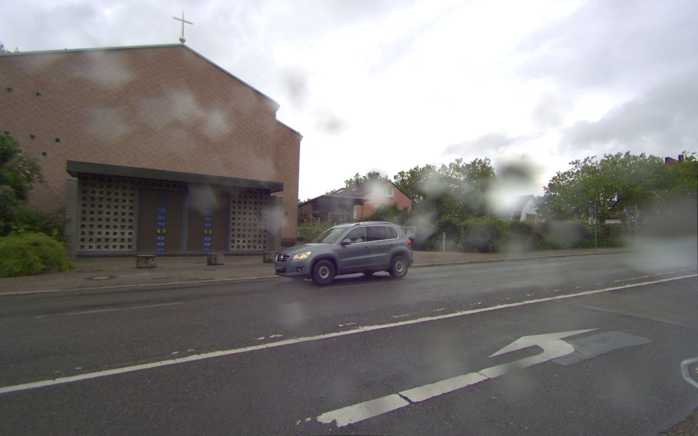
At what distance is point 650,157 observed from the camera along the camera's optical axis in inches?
1914

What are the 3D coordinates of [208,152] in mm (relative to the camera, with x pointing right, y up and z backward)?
(-9051, 4121, -22571)

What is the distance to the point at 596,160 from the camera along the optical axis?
49.2m

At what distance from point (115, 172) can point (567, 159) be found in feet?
187

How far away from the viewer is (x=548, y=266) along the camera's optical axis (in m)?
12.8

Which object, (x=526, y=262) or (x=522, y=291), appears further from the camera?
(x=526, y=262)

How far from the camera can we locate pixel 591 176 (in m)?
48.0

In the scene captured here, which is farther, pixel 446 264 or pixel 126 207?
pixel 126 207

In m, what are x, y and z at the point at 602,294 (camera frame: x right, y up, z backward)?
(5.23, -1.48, -7.46)

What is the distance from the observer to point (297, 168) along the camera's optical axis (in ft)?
94.1

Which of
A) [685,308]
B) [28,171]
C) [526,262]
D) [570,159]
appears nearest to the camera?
[685,308]

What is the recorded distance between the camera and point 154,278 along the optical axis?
10046 millimetres

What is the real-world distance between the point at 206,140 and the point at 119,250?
872 centimetres

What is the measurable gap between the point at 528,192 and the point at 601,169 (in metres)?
22.4

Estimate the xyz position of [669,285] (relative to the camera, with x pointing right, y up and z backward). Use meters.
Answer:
(7.77, -1.53, -8.74)

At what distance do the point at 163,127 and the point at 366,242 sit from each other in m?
17.0

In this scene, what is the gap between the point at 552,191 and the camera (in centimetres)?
5033

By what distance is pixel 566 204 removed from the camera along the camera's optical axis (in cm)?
4920

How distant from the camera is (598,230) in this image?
2861cm

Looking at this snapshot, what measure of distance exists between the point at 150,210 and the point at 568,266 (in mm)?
18611

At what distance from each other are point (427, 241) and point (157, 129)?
18324 mm

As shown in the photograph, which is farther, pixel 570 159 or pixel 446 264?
pixel 570 159

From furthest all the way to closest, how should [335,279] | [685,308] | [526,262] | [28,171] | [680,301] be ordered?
[28,171] → [526,262] → [335,279] → [680,301] → [685,308]
